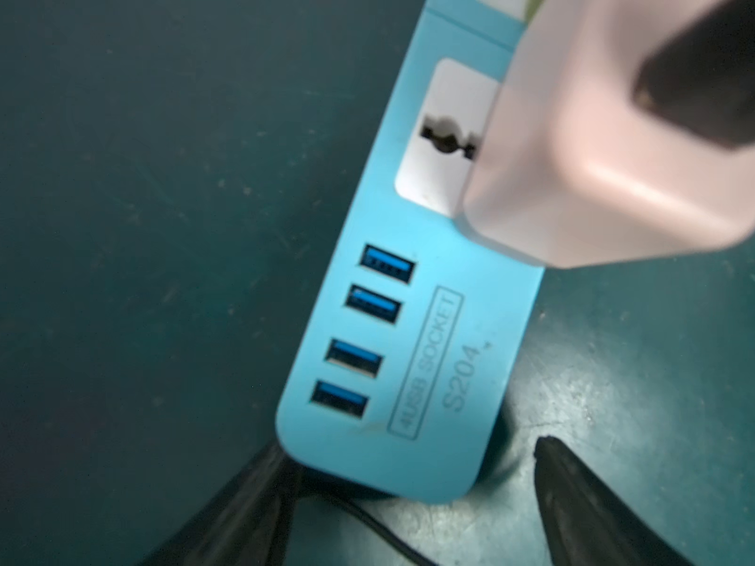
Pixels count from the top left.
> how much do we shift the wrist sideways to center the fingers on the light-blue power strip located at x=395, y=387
Roughly 0.005 meters left.
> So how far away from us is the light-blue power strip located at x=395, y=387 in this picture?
It's 0.073 meters away.
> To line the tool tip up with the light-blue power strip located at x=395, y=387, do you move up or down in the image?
Up from the camera's view.
